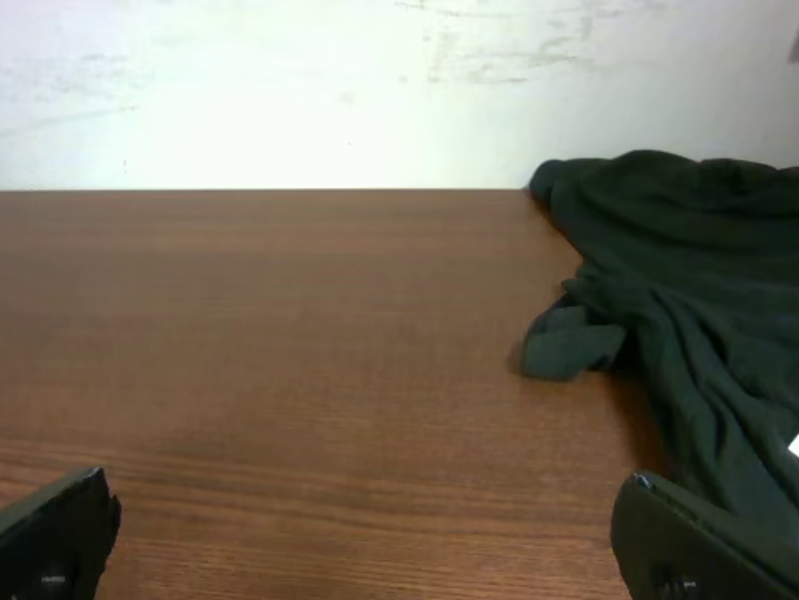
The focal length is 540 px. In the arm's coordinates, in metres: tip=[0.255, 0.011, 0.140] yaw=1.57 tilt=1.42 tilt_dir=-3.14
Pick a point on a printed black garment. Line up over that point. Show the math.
Printed black garment: at (731, 292)
Where the gripper would land: below the image
Gap right in the image ≈ 0.261 m
Gap up in the image ≈ 0.267 m
Image right, in the arm's axes = (cos(yaw), sin(yaw)) = (cos(1.57), sin(1.57)) = (0.001, 1.000)
Image up, in the arm's axes = (-sin(yaw), cos(yaw)) = (-1.000, 0.001)
Move = gap right × image right + gap up × image up = 0.261 × (0.001, 1.000) + 0.267 × (-1.000, 0.001) = (-0.267, 0.261) m
Goal = tip + move = (0.255, 0.011) + (-0.267, 0.261) = (-0.012, 0.272) m
Distance to move = √((-0.267)² + 0.261²) = 0.373 m
Lined up to begin with (within 0.02 m)? 0.373 ≥ 0.02, so no
